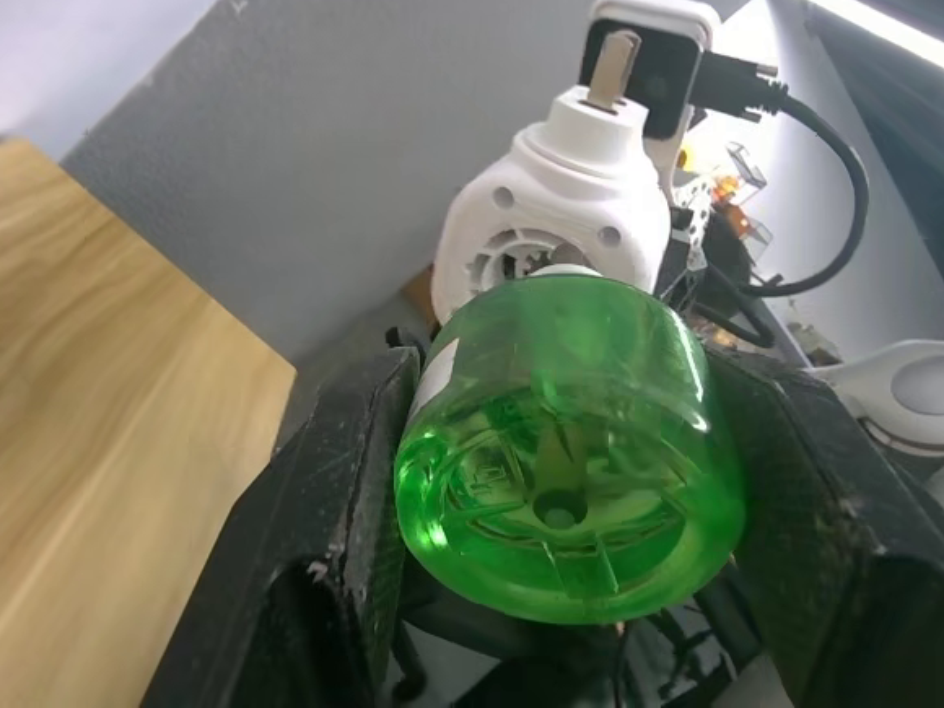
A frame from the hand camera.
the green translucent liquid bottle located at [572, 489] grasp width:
39 mm.
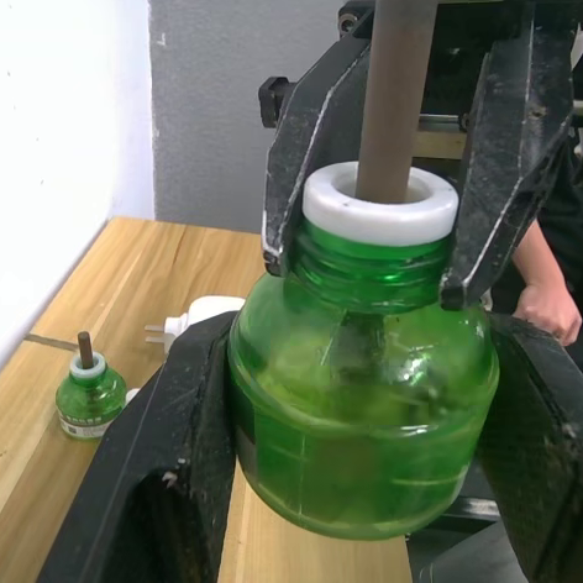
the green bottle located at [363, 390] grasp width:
40 mm.
